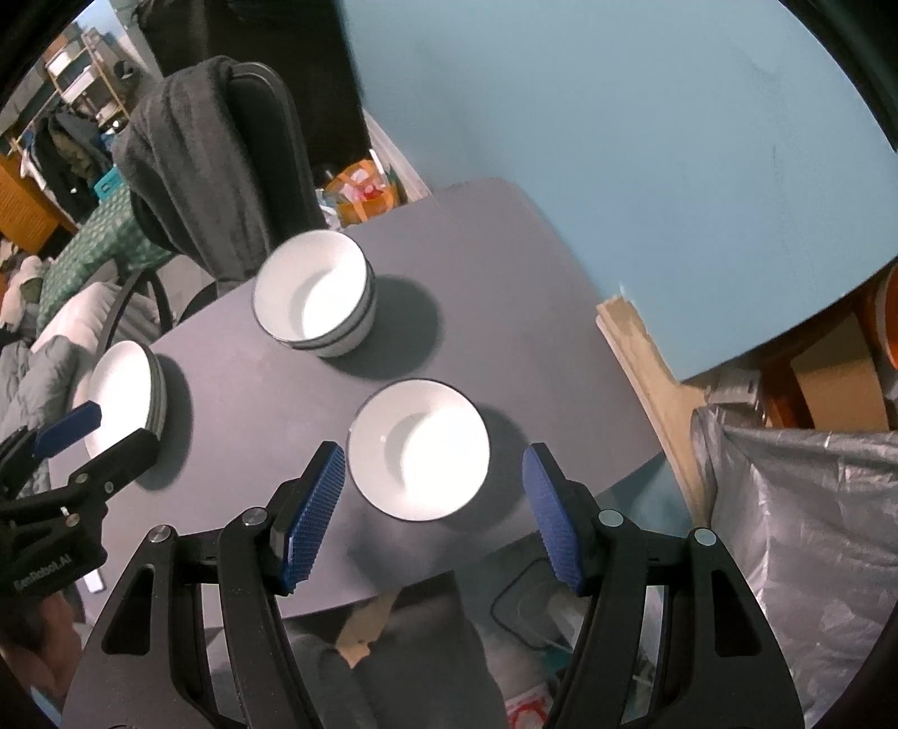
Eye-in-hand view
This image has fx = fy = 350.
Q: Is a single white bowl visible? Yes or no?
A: Yes.
